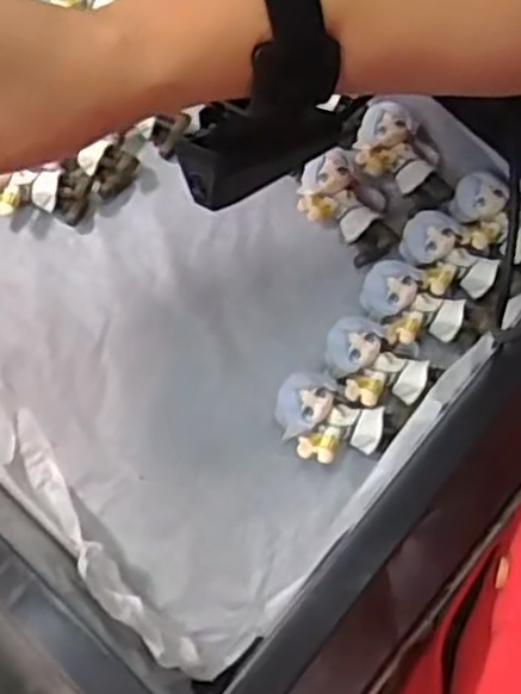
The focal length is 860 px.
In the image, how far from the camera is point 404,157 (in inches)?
16.87

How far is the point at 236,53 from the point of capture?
0.306m

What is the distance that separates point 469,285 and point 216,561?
6.87 inches

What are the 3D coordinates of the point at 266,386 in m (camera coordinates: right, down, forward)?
(0.003, 0.019, 0.423)

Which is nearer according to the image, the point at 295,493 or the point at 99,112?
the point at 99,112

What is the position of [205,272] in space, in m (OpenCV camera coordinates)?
(-0.028, -0.039, 0.445)

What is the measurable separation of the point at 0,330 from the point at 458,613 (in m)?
0.257

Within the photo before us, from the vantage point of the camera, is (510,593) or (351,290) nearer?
(510,593)

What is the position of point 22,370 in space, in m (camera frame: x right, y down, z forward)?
(-0.114, 0.010, 0.433)

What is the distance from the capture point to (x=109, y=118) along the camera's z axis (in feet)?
0.957

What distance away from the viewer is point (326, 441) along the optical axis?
39.4 centimetres

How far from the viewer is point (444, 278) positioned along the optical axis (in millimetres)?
412

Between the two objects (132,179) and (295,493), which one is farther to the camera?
(132,179)

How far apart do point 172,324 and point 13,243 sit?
95mm

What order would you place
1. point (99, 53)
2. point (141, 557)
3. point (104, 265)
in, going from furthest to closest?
point (104, 265) > point (141, 557) > point (99, 53)

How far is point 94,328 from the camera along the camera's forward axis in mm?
438

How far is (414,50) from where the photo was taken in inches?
12.83

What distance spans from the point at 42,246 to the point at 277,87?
0.182m

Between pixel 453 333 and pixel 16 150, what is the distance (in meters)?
0.223

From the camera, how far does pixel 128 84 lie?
290 mm

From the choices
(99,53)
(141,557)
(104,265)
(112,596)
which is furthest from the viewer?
(104,265)

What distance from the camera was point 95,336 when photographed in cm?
43.7

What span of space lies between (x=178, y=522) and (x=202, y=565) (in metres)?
0.022
